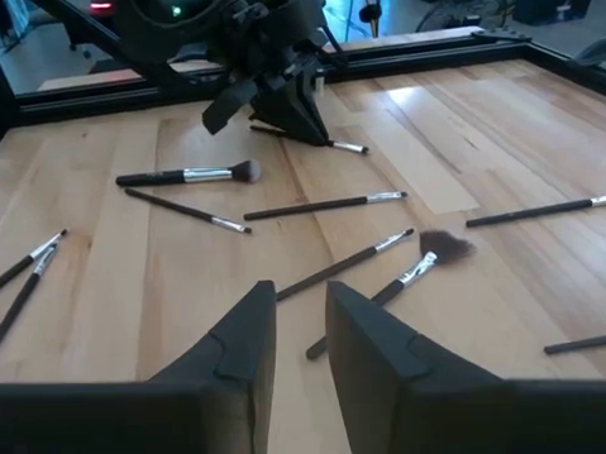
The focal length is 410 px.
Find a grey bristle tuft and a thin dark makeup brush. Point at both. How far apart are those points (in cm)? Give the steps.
Grey bristle tuft: pixel (447, 245), depth ≈ 30.1 cm
Thin dark makeup brush: pixel (28, 259), depth ≈ 32.0 cm
Offset in the image plane ≈ 32.0 cm
Depth offset = 32.0 - 30.1 = 1.9 cm
Straight-line distance = sqrt(offset in the image plane^2 + depth offset^2) = sqrt(32.0^2 + 1.9^2) = 32.1 cm
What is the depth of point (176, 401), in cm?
3.5
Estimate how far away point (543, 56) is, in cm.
55.2
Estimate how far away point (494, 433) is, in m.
0.043
